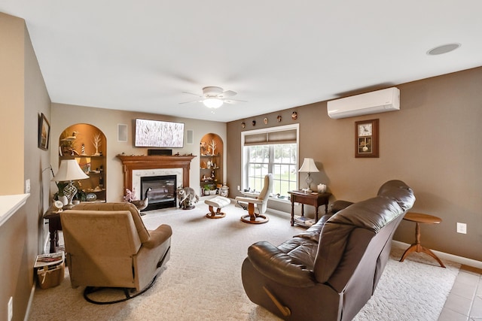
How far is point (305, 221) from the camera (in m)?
4.371
